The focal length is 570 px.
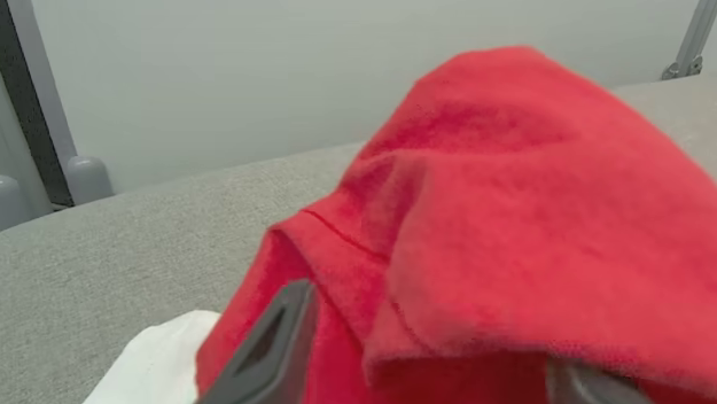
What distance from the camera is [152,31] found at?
60.3 centimetres

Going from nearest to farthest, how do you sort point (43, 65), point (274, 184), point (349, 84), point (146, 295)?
1. point (146, 295)
2. point (274, 184)
3. point (43, 65)
4. point (349, 84)

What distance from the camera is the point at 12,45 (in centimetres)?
55.5

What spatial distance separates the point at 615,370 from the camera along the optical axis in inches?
3.08

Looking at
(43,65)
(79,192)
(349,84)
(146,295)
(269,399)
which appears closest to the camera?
(269,399)

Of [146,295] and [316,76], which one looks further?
[316,76]

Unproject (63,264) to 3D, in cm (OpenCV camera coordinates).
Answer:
(-16.6, 3.6, 33.4)

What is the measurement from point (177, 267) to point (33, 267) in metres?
0.09

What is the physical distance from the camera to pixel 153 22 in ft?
1.96

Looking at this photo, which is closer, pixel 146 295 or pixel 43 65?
pixel 146 295

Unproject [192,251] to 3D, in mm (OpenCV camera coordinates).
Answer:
(-94, 29, 330)

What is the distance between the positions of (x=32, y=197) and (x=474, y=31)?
0.56 m

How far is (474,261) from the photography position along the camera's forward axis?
97 millimetres

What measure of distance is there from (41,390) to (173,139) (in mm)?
450

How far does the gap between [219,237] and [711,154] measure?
0.38m

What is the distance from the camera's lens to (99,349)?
10.70 inches

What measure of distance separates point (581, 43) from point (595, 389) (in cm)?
90.8

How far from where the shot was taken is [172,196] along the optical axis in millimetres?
395

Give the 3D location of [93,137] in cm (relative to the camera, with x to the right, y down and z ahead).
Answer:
(-27.5, -6.5, 63.2)

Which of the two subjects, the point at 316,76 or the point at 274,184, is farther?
the point at 316,76

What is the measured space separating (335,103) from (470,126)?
626 millimetres

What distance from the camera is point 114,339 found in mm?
277

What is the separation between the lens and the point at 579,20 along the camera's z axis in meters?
0.85
